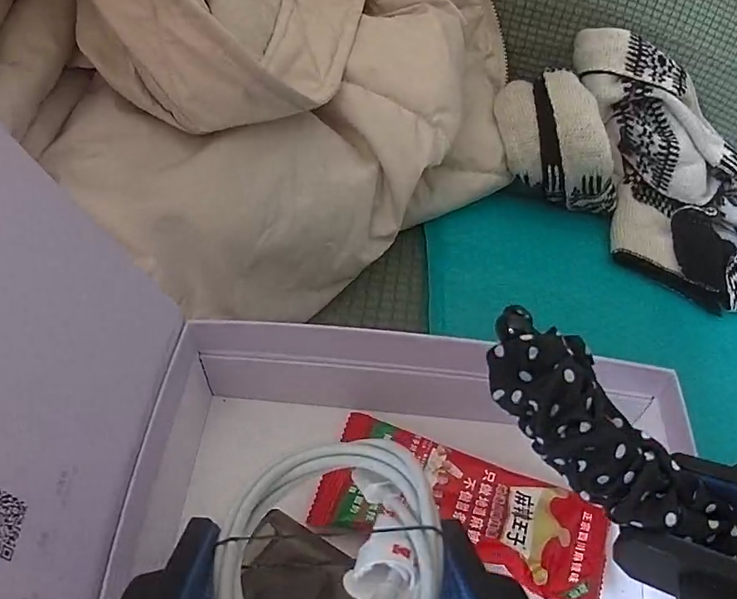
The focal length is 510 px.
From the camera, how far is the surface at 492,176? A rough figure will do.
around 39 centimeters
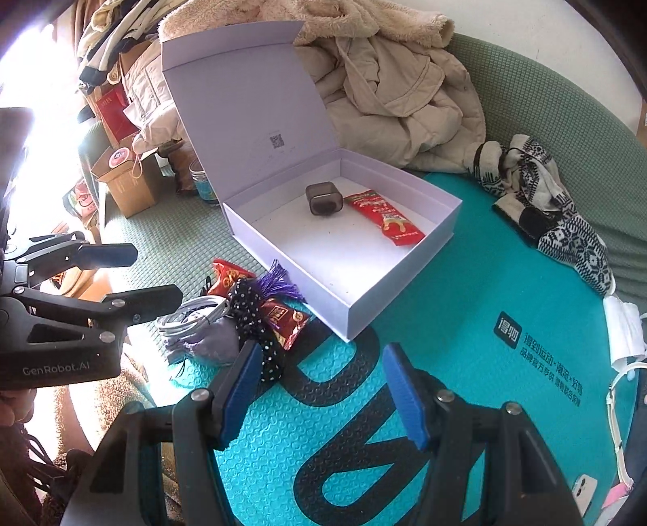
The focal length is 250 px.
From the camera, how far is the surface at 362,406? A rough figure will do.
around 19 centimeters
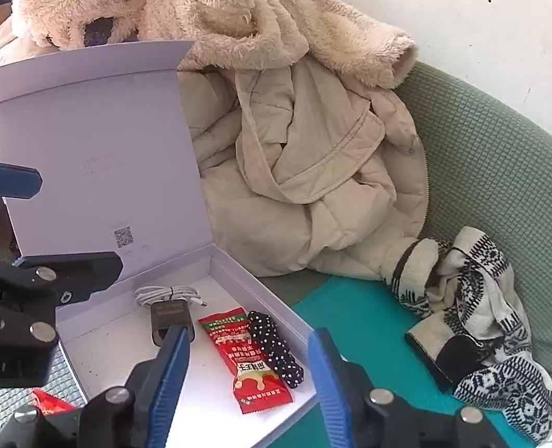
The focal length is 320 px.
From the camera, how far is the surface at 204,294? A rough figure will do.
around 37 centimeters
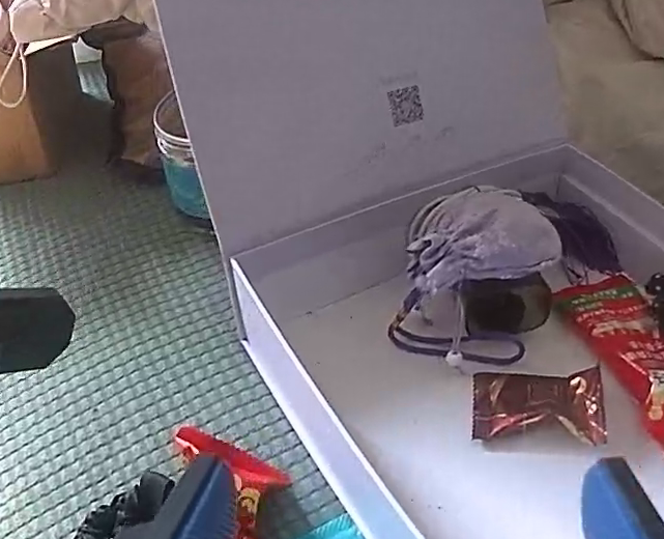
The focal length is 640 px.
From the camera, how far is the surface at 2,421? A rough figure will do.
around 29 centimeters
